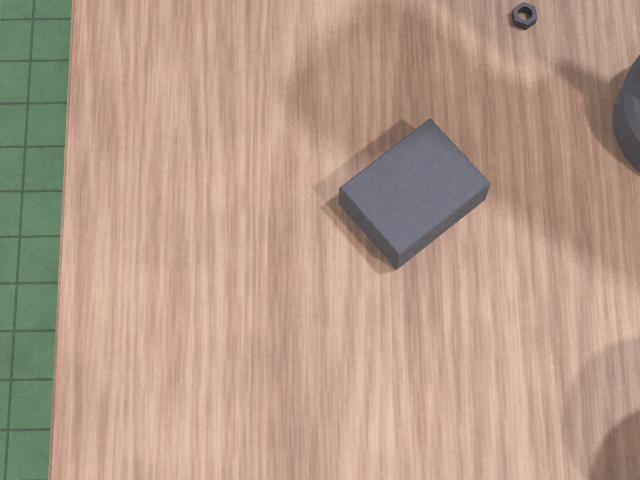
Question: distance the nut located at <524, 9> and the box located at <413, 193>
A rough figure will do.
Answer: 139 mm.

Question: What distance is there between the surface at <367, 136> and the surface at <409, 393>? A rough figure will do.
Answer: 145 mm.

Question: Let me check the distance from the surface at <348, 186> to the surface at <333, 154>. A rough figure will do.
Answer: 39 mm.

